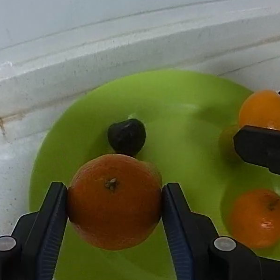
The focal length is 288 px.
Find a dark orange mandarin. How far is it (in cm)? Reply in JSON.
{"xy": [114, 201], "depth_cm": 9.8}
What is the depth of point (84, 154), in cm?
20.8
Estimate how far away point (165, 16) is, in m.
0.256
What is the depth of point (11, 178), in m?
0.211
